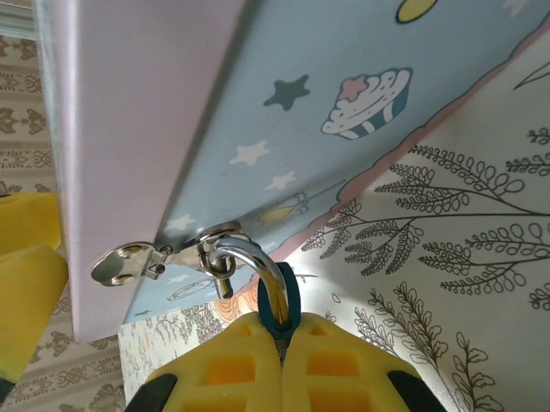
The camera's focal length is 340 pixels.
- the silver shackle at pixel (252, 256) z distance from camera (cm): 8.2
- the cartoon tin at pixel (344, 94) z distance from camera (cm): 5.4
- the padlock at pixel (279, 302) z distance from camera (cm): 8.6
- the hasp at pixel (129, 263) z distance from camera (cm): 7.9
